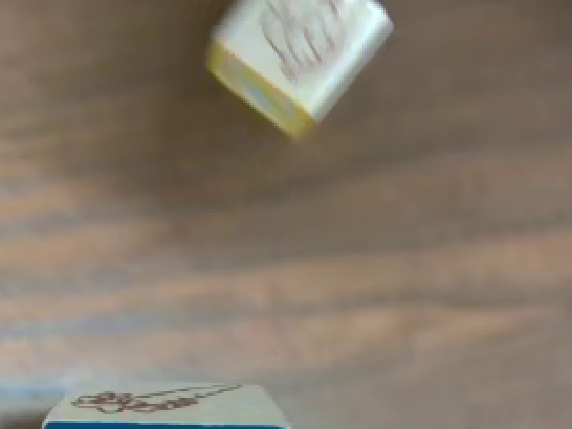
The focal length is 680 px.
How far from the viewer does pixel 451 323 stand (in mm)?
200

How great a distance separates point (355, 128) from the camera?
19.9 cm

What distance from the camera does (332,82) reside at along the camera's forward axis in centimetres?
16.8

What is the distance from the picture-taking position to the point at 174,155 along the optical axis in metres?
0.189

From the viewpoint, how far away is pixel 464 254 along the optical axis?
20.2 cm

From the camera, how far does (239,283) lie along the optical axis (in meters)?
0.190

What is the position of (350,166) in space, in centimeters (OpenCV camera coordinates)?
(1.7, -1.3, 19.8)

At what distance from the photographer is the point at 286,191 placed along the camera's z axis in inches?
7.64

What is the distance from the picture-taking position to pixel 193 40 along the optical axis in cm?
19.2

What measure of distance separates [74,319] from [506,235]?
0.403 ft

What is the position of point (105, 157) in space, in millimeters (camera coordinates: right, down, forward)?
(-50, -16, 186)

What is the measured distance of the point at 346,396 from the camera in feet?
0.636

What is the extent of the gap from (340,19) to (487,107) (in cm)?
5.9

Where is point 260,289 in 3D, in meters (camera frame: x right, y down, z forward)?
(-0.007, 0.021, 0.191)

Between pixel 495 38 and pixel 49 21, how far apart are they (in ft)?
0.409

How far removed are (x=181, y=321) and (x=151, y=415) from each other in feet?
0.355

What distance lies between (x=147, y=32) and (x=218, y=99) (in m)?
0.027

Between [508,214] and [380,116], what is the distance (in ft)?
0.148

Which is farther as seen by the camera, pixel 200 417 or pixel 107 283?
pixel 107 283

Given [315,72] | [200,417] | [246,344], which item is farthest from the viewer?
[246,344]

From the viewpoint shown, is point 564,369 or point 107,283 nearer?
point 107,283

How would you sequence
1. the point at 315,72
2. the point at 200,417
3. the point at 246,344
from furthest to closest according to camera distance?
the point at 246,344, the point at 315,72, the point at 200,417

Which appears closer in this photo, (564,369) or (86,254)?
(86,254)
